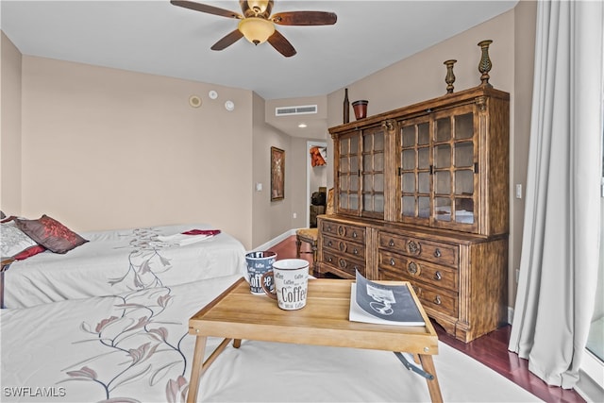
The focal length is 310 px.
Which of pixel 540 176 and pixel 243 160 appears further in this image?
pixel 243 160

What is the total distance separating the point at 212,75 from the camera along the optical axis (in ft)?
13.0

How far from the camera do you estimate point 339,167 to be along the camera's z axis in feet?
12.3

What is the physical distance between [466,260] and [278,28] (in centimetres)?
249

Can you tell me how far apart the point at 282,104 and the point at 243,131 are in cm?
94

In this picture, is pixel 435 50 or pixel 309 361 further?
pixel 435 50

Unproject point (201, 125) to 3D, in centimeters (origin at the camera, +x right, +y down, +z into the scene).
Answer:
(-140, -107, 427)

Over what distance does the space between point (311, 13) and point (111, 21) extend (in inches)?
72.5

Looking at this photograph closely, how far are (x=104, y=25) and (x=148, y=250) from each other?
2.11m

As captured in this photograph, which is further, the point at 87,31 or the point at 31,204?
the point at 31,204

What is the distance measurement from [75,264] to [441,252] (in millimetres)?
2405

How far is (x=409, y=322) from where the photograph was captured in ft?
2.64

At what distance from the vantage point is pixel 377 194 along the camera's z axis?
314 cm

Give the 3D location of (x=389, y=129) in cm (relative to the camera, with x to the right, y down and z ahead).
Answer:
(84, -69, 293)

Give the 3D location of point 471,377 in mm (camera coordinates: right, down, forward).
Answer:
(495, 513, 892)

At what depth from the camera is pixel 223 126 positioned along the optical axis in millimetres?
4418

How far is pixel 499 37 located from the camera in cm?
248

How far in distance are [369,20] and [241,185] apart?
280 cm

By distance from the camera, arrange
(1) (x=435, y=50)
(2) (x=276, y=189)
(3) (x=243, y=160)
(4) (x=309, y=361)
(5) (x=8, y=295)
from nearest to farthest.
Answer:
(4) (x=309, y=361) < (5) (x=8, y=295) < (1) (x=435, y=50) < (3) (x=243, y=160) < (2) (x=276, y=189)

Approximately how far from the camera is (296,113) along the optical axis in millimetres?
4965

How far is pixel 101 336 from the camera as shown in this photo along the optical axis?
1102 millimetres

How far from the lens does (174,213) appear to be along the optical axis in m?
4.13

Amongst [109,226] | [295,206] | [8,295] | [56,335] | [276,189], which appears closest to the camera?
[56,335]
